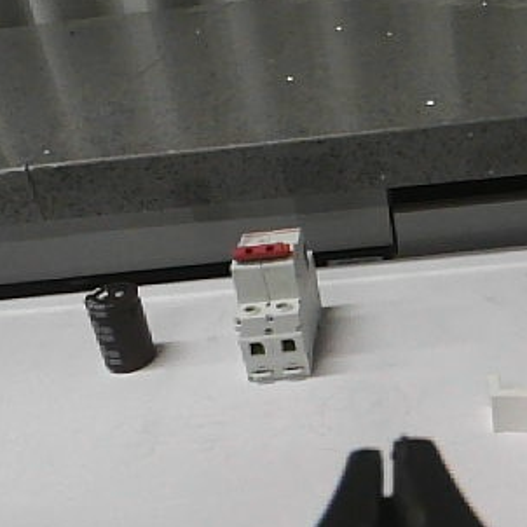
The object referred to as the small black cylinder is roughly 0.05 meters long.
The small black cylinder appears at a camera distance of 0.49 meters.
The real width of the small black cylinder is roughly 0.03 meters.
